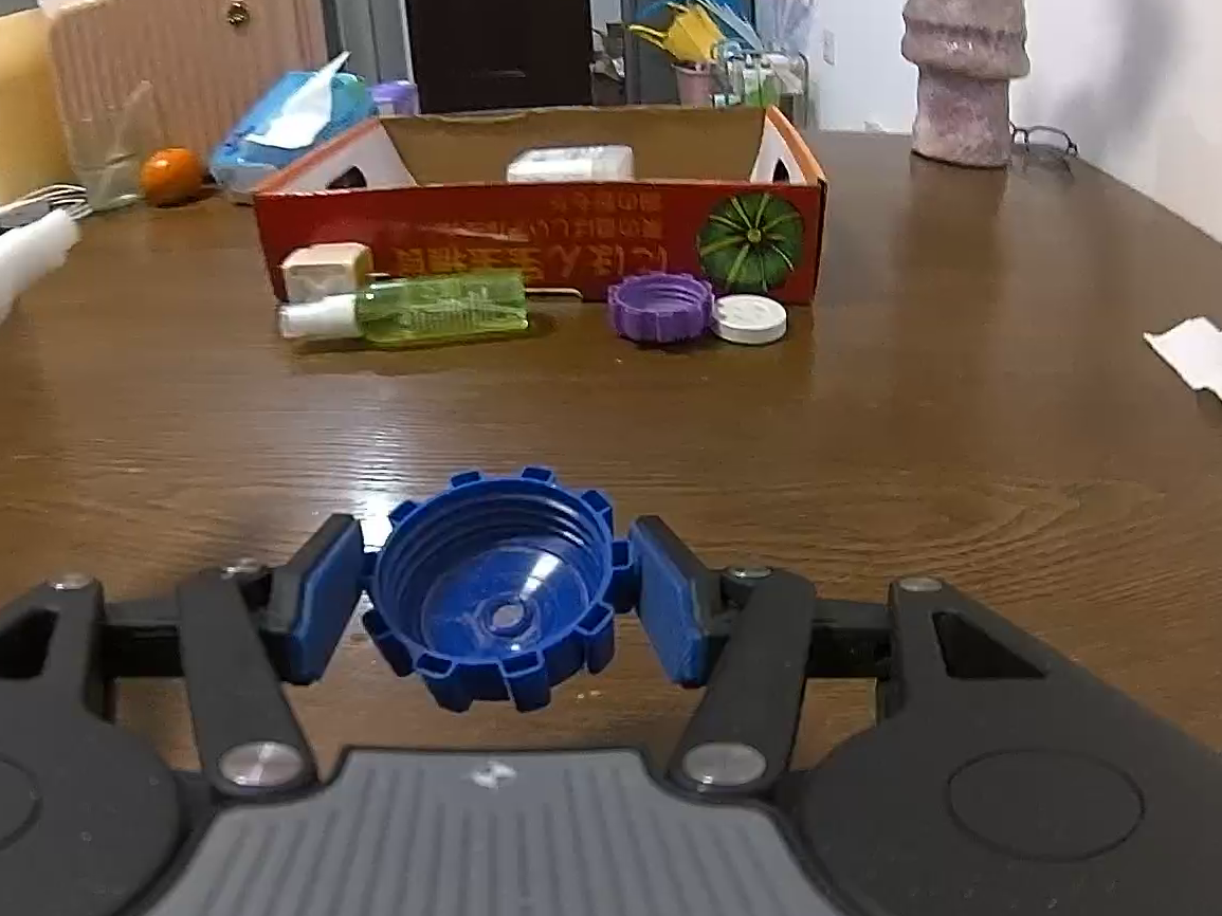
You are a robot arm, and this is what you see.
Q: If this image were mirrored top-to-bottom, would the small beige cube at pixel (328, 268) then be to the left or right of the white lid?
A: left
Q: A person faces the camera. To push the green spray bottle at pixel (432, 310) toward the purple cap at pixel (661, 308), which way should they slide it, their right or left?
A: left
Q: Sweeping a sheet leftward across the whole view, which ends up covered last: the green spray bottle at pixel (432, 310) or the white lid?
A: the green spray bottle
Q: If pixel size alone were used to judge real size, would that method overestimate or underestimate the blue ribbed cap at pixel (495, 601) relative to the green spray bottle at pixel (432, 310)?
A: overestimate
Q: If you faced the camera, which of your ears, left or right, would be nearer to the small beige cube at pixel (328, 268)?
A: right
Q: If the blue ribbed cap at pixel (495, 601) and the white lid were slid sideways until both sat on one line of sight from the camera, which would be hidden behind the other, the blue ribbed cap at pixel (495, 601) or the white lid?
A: the white lid
